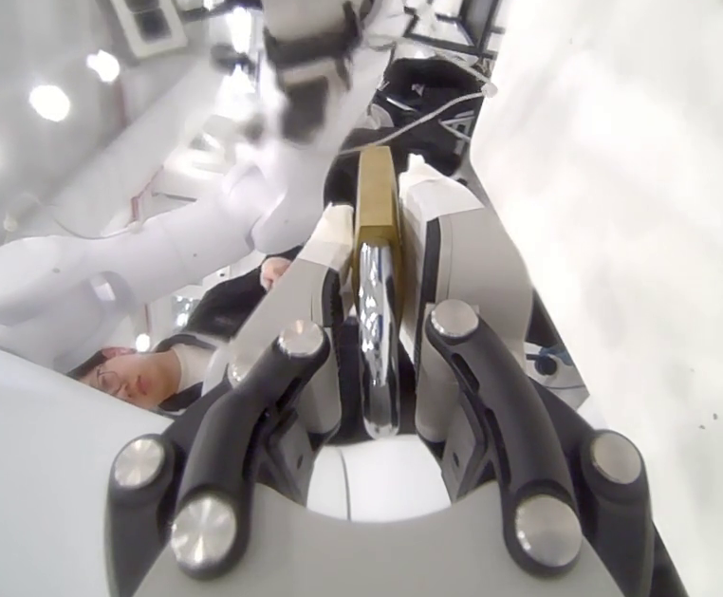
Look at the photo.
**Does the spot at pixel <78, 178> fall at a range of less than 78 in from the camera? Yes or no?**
No.

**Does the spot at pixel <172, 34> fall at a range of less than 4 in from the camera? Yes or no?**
No.

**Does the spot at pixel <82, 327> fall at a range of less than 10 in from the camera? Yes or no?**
No.

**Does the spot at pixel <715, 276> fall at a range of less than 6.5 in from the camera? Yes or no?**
No.

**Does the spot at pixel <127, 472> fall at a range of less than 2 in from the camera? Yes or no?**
No.

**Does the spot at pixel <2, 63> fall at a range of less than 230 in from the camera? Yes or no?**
Yes.

